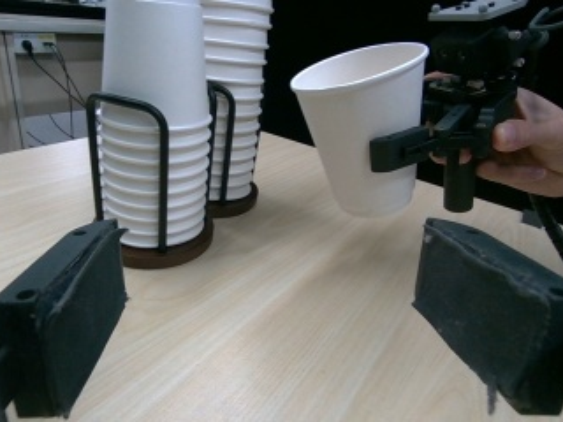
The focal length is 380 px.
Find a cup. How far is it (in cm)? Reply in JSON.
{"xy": [358, 90], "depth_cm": 22.9}
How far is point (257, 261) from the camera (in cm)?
32.9
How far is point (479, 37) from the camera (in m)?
0.255
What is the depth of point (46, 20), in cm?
151.4
